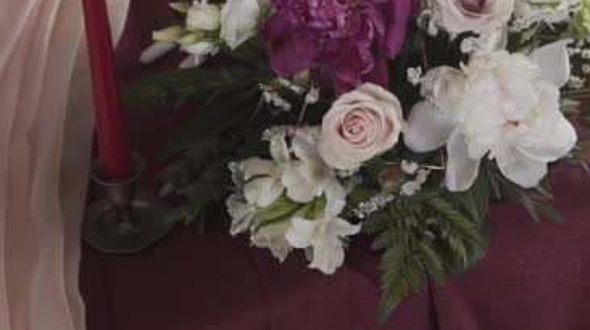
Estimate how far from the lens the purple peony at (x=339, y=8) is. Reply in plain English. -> From where the picture was taken, the purple peony at (x=339, y=8) is about 117 cm away.
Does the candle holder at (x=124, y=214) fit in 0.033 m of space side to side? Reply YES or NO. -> NO
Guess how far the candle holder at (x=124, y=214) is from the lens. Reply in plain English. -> The estimated depth of the candle holder at (x=124, y=214) from the camera is 129 cm.
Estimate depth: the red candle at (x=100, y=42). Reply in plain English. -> From the viewpoint of this photo, the red candle at (x=100, y=42) is 119 cm away.
